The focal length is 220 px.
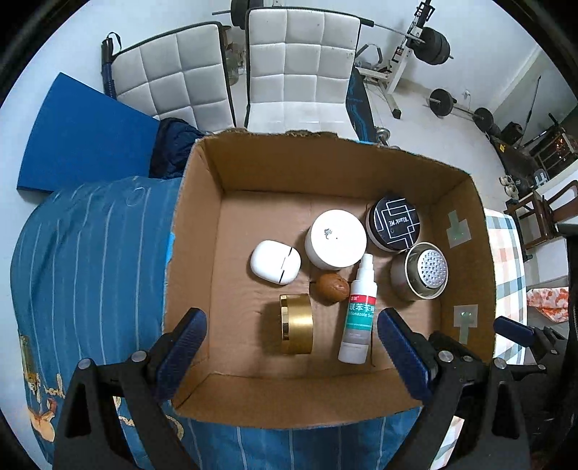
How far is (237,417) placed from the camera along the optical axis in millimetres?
130

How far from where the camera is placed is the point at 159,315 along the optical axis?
0.738 ft

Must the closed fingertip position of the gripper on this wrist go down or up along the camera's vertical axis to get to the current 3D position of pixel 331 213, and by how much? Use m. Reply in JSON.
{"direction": "up", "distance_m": 0.072}

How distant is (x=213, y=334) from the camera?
0.754ft

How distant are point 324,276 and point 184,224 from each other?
155mm

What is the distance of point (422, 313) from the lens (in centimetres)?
25.2

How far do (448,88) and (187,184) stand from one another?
100.28 inches

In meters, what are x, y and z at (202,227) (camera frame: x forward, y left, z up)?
(0.216, 0.090, 0.020)

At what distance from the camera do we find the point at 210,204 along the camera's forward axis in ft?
0.764

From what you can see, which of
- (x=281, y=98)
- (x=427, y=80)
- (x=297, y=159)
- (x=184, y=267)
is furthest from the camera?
(x=427, y=80)

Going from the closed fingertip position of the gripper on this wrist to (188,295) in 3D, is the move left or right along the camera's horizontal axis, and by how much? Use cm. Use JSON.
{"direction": "left", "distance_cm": 9.0}

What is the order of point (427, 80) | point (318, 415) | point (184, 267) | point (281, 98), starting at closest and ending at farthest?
point (318, 415), point (184, 267), point (281, 98), point (427, 80)

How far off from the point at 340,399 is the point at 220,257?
202mm

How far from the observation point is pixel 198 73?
1.486 feet

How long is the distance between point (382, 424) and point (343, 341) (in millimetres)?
150

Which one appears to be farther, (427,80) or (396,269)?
(427,80)

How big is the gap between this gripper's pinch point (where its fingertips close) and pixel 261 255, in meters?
0.114

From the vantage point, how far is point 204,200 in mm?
217

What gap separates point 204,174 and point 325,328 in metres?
0.216

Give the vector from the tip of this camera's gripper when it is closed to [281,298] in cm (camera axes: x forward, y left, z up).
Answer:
(8.2, 0.9, -1.5)

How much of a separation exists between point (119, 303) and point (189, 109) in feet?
2.059

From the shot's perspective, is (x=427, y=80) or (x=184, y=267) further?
(x=427, y=80)

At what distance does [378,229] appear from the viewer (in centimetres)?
25.1

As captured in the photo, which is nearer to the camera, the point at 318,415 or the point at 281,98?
the point at 318,415

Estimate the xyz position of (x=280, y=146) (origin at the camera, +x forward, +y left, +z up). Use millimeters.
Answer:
(199, 9, 97)

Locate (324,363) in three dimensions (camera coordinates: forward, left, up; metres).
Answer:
(0.232, -0.040, -0.136)

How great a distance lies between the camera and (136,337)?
213mm
